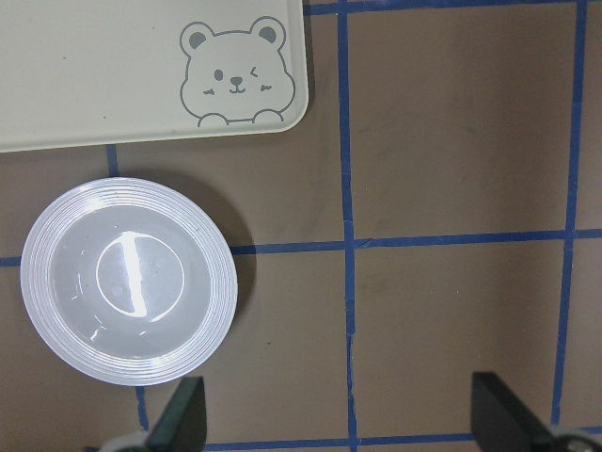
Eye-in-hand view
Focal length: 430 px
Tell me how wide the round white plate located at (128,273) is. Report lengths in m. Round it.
Best guess: 0.22 meters.

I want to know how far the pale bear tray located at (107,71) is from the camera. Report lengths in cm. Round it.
44 centimeters, roughly.

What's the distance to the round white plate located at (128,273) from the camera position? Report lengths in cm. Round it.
Somewhere near 47 centimeters.

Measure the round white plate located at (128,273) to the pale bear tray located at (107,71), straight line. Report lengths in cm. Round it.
roughly 21 centimeters

